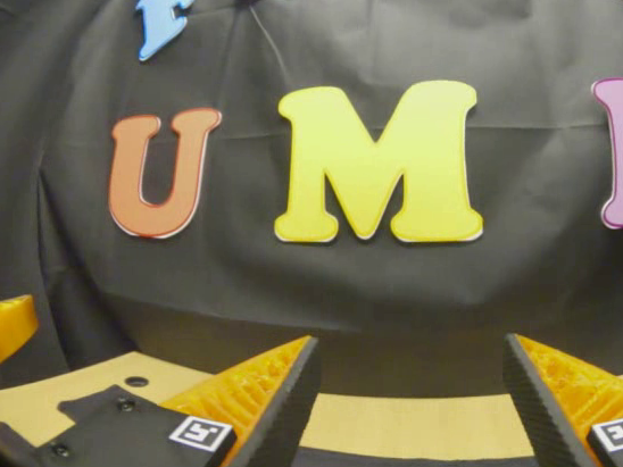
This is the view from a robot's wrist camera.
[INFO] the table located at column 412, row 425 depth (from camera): 53.7 centimeters
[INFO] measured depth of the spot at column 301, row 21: 64.1 centimeters
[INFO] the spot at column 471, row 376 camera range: 59.6 centimeters
